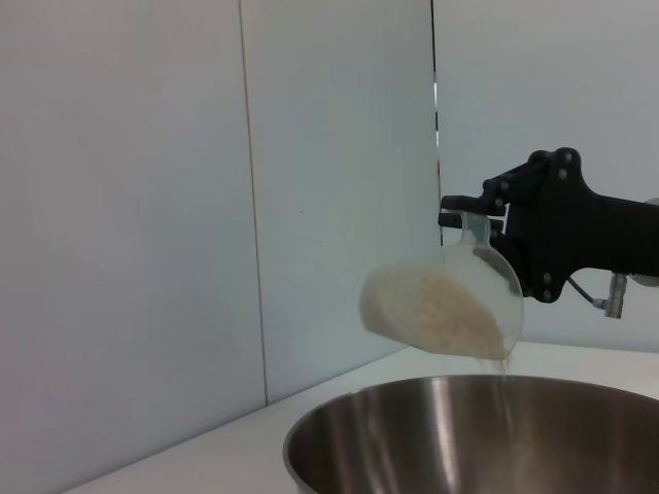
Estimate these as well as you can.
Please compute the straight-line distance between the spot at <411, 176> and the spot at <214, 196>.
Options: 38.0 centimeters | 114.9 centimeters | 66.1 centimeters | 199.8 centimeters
38.0 centimeters
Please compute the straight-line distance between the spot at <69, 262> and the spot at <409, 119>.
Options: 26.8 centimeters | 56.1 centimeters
56.1 centimeters
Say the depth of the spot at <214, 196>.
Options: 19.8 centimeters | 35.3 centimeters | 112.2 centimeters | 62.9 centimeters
62.9 centimeters
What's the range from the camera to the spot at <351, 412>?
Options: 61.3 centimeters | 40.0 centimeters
40.0 centimeters
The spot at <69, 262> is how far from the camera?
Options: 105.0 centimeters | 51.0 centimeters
51.0 centimeters
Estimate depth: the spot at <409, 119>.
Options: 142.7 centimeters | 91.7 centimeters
91.7 centimeters
